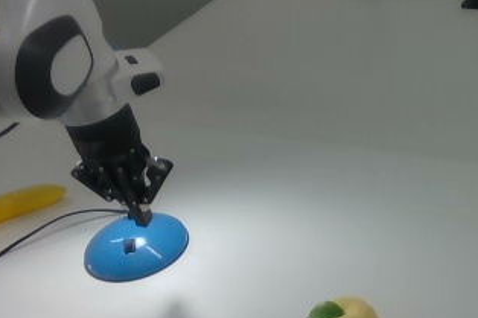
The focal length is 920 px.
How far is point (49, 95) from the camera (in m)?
0.89
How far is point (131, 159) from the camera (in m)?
1.07
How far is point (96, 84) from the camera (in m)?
0.99
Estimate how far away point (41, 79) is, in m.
0.88
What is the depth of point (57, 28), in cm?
90.4
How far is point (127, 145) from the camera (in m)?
1.05
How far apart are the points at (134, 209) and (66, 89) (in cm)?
25.8
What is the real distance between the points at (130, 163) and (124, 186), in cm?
3.6
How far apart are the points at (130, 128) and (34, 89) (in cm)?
18.5
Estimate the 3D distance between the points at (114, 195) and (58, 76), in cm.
26.3
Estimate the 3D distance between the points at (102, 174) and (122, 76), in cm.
14.0
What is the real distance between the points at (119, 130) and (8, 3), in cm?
19.5
